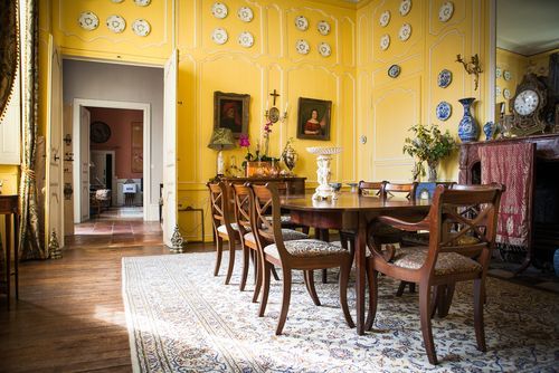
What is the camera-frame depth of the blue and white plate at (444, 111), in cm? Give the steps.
Edge pixels: (444, 101), (444, 121)
Physical size parallel to the image plane ≈ 25.7 cm
Apparent size = 121 − 101 = 20 px
Focal length ≈ 390 px
Depth = focal length × physical size / apparent size = 390 × 25.7 / 20 = 501.1 cm
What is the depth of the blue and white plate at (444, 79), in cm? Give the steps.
Edge pixels: (444, 69), (444, 88)
Physical size parallel to the image plane ≈ 24.5 cm
Apparent size = 88 − 69 = 19 px
Depth = focal length × physical size / apparent size = 390 × 24.5 / 19 = 502.9 cm
